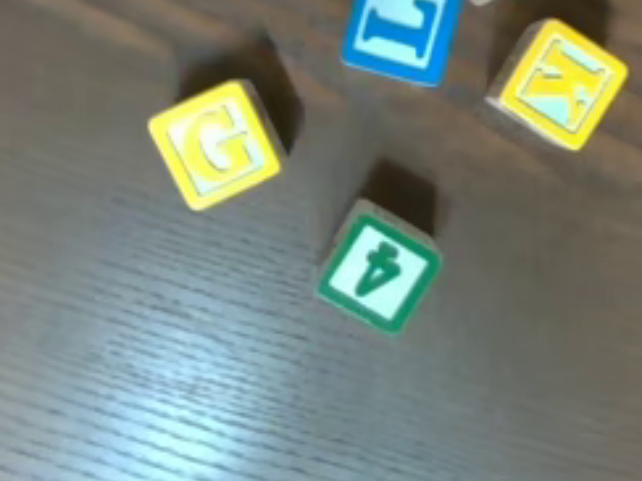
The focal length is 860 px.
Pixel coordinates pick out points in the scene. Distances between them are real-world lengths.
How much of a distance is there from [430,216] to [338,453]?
0.09 m

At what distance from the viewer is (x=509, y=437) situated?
11.98 inches

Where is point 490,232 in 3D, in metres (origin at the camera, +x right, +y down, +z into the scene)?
(0.059, -0.003, 0.291)

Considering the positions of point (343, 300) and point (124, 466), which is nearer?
point (343, 300)

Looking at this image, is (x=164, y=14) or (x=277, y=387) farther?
(x=277, y=387)

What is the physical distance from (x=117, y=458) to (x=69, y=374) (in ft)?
0.11

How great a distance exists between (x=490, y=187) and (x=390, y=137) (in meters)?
0.04

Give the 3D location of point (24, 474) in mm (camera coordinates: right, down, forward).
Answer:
(-101, 81, 312)

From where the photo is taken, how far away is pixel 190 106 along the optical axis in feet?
0.84

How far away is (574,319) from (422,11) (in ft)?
0.40

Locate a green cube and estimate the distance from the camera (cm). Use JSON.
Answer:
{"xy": [377, 266], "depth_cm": 26.4}

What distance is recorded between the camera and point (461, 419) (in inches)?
11.95

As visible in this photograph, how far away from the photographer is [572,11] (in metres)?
0.28

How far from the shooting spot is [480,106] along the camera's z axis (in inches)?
11.14

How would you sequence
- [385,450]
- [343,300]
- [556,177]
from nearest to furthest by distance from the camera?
[343,300] < [556,177] < [385,450]

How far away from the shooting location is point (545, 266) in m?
0.29

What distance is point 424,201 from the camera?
290 mm

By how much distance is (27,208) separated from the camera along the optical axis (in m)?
0.29
